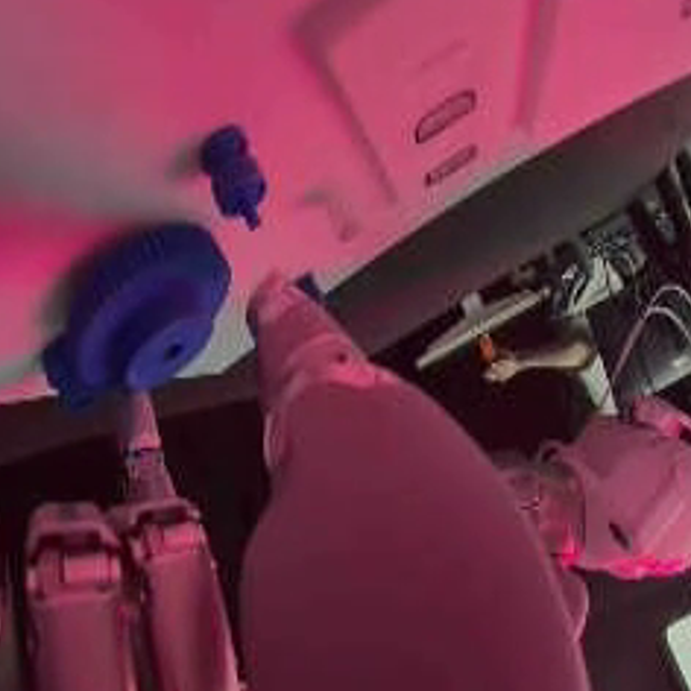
> Depth to the point at (27, 273), please. Answer in centimeters.
8.8 cm
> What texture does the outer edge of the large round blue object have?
Ridged, like small teeth
> So how far away from us is the point at (232, 144) in this picture in centimeters?
9.8 cm
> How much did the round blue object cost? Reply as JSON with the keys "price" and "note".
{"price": null, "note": "The price can't be told from the photo."}
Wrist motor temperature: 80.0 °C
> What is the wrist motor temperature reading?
80.0 °C
> From where this photo was taken, how far away is the small blue peg at (232, 177) in centimeters?
9.7 cm
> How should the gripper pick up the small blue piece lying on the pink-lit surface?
Pinch it gently by its sides so that it doesn't roll or slip away.
> What's the distance to the gear at (136, 311) from the camera position in centimeters?
11.3 cm
